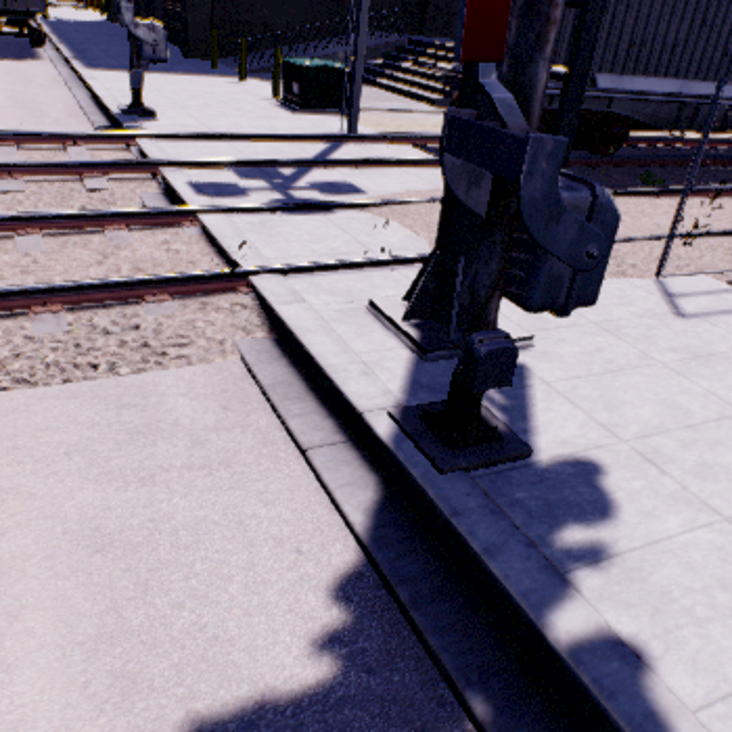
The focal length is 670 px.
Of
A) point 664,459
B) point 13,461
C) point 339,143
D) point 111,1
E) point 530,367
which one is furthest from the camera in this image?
point 111,1

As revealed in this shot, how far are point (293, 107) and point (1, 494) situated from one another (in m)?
14.4

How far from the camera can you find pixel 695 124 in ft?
46.0

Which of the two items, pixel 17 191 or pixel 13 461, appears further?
pixel 17 191

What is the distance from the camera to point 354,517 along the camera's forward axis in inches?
153

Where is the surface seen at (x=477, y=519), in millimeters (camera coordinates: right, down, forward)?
(609, 844, 3647)

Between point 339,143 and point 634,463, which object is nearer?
point 634,463

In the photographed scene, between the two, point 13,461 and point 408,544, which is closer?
point 408,544

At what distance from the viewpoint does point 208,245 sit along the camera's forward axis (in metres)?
7.51

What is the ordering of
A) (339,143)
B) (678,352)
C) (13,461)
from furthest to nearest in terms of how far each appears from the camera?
(339,143), (678,352), (13,461)

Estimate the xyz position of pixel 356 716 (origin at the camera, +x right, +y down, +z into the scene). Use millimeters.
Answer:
(-41, 1517, 2865)

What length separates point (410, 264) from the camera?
729 centimetres

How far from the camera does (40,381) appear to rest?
4929 millimetres

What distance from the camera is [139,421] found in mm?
4634

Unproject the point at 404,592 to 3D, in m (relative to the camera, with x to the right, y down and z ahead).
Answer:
(0.20, 1.17, 3.42)

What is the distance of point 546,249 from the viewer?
11.4ft

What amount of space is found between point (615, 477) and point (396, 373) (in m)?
1.73

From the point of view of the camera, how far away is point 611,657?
9.60ft

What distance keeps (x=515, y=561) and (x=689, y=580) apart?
2.98 feet

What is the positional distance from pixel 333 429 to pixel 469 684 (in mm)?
2069

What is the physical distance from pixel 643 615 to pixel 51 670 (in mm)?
2725

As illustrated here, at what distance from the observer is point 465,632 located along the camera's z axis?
10.6 feet

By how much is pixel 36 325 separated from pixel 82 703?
351 cm
